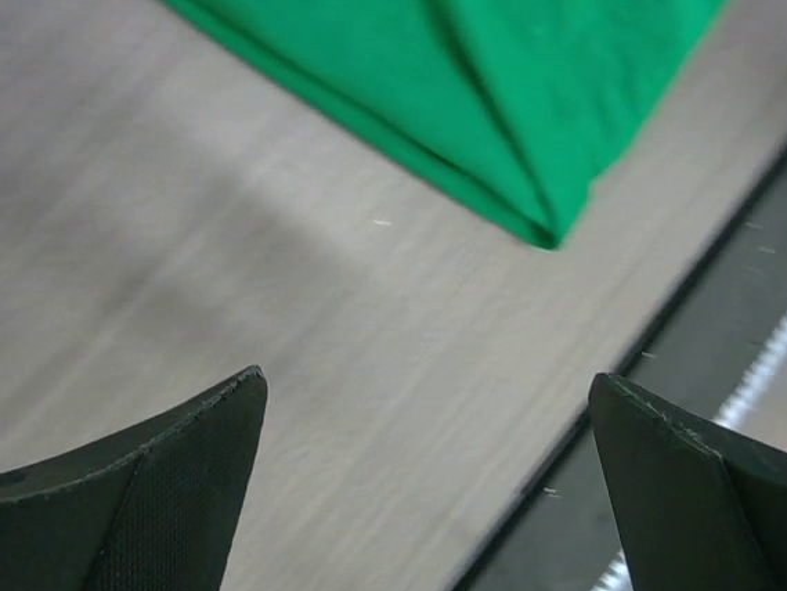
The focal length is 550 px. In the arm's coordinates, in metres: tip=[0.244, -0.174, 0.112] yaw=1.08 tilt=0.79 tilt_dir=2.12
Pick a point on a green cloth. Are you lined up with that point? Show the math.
Green cloth: at (505, 87)
Where the gripper would land if lowered straight down: (329, 308)
Offset right in the image ≈ 0.070 m
Offset up in the image ≈ 0.090 m
Image right, in the arm's axes = (cos(yaw), sin(yaw)) = (cos(1.08), sin(1.08)) = (0.471, 0.882)
Image up, in the arm's axes = (-sin(yaw), cos(yaw)) = (-0.882, 0.471)
Move = offset right * image right + offset up * image up = 0.070 * (0.471, 0.882) + 0.090 * (-0.882, 0.471) = (-0.046, 0.104) m
Target = tip + move = (0.244, -0.174) + (-0.046, 0.104) = (0.198, -0.070) m
Distance to move = sqrt((-0.046)^2 + 0.104^2) = 0.114 m
Lined up (within 0.02 m)? 0.114 >= 0.02, so no
